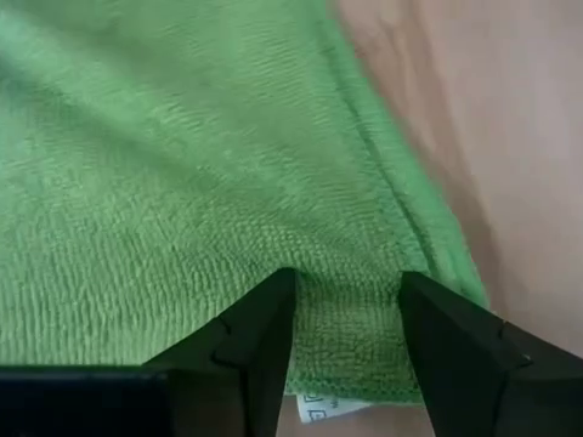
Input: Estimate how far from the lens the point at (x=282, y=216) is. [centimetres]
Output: about 11.1 centimetres
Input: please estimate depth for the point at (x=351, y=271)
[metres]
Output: about 0.107 metres
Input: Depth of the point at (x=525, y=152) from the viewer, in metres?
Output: about 0.112 metres
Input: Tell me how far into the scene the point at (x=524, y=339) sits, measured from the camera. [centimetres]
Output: about 6.6 centimetres
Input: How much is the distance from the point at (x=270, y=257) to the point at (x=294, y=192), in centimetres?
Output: about 2.0 centimetres
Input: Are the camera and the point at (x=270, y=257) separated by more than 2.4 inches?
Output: yep
